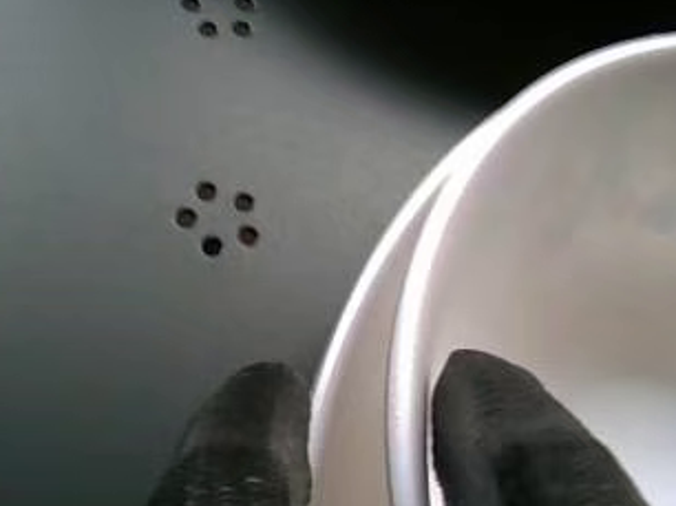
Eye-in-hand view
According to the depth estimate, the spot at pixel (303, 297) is 158mm from the camera.
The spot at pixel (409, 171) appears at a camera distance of 177mm.
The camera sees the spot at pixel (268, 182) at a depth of 167mm.
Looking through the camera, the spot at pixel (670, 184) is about 155mm away.
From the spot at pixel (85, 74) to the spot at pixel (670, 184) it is 105mm.
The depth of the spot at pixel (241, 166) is 167mm.
